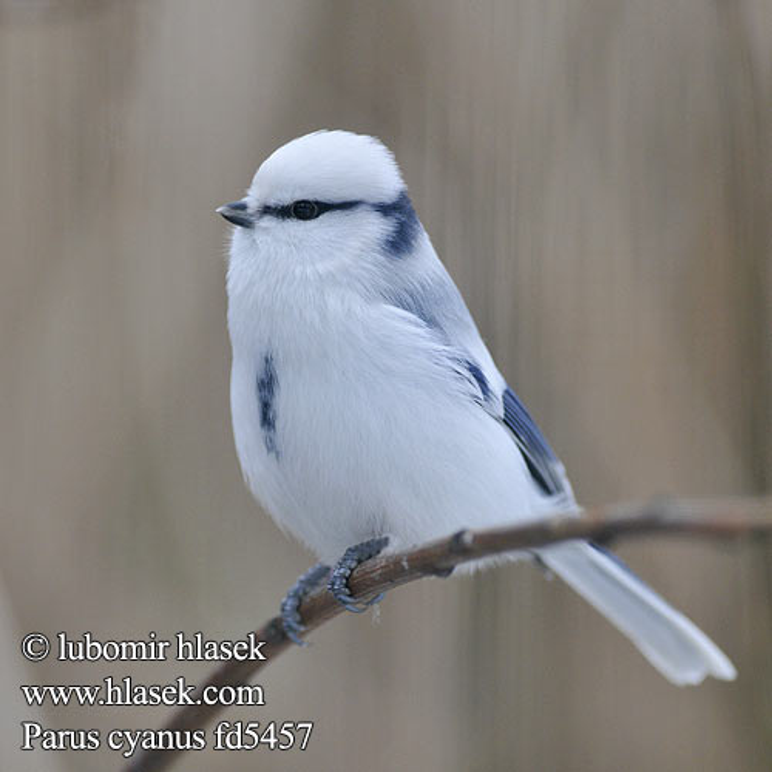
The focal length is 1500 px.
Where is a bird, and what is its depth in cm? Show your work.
Location: (392, 394)
Opposite edges: (240, 199), (675, 681)
Span in pixels = sqrt((675 - 240)^2 + (681 - 199)^2) = 649 px
Physical span: about 11.2 cm
Depth = focal length * physical span / span in pixels = 1500 * 11.2 / 649 = 25.9 cm
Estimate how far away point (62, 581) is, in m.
0.350
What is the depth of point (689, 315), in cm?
33.7
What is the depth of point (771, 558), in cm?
33.1
